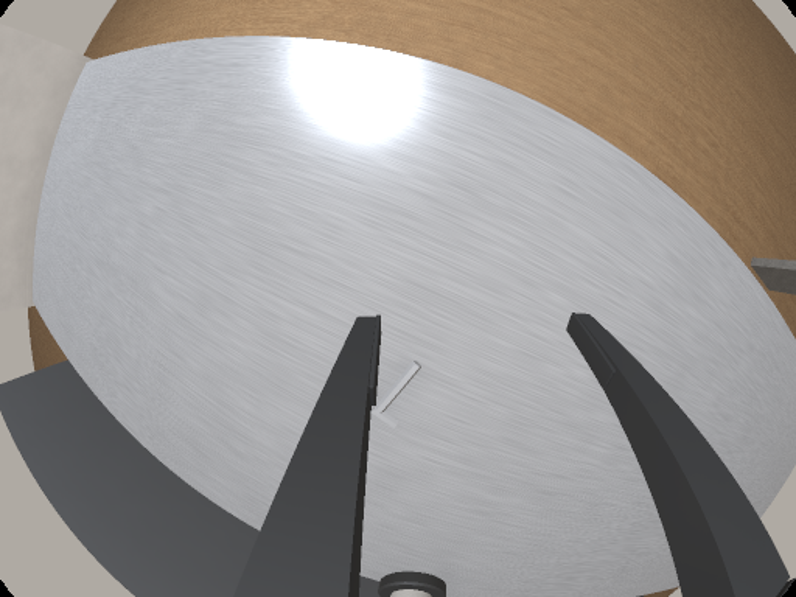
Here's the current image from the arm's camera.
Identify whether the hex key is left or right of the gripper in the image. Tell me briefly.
Measured against the claw, the hex key lies left.
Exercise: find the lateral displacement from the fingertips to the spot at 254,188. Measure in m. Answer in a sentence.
Laterally, the spot at 254,188 lies away from the gripper tips by 0.154 m to the left.
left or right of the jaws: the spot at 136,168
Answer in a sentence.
Relative to the gripper, the spot at 136,168 is on the left.
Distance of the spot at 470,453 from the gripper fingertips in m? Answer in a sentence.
Right now, the spot at 470,453 is 0.183 m from the gripper tips.
